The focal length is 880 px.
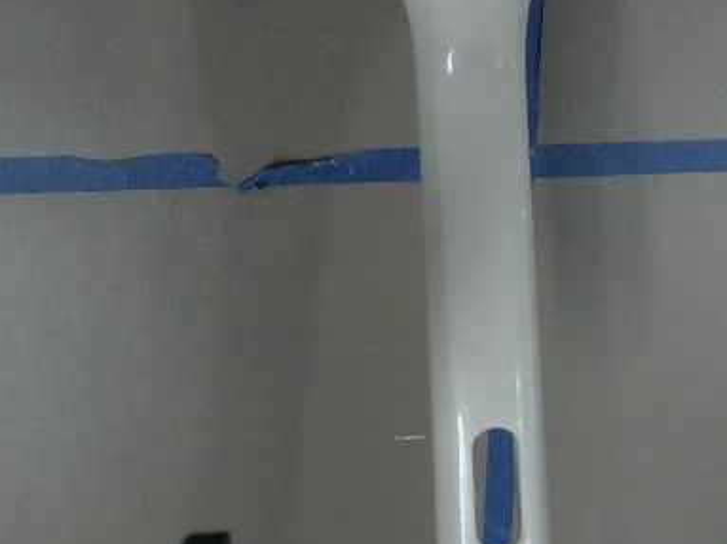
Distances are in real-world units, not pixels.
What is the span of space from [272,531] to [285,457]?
0.03m

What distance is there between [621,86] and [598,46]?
1.4 centimetres

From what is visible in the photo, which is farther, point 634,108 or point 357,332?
point 357,332

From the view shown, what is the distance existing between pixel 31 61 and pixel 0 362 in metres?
0.09

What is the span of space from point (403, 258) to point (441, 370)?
0.08 meters

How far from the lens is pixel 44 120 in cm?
23.5

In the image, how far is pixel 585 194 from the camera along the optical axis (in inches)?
10.00

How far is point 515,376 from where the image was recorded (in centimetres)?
18.1

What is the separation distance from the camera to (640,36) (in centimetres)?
23.7

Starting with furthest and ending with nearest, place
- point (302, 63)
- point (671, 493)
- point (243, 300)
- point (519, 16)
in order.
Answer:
point (671, 493)
point (243, 300)
point (302, 63)
point (519, 16)

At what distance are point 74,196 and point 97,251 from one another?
1.7cm

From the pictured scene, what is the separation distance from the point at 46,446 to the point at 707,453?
21.3 centimetres

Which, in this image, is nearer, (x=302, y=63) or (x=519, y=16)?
(x=519, y=16)

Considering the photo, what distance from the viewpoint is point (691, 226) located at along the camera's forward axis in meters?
0.26

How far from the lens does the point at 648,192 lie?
25.5cm

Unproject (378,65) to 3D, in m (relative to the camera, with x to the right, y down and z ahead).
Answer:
(0.004, -0.056, 0.236)

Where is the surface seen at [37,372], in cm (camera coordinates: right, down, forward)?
(-9.5, 2.9, 26.3)

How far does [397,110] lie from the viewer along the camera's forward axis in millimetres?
241

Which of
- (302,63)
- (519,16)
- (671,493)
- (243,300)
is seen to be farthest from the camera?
(671,493)

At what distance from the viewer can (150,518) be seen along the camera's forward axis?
28.7cm

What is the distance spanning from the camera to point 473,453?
0.626ft

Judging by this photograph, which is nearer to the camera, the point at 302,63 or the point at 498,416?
the point at 498,416

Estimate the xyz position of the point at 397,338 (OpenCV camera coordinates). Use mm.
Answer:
(11, 20, 269)
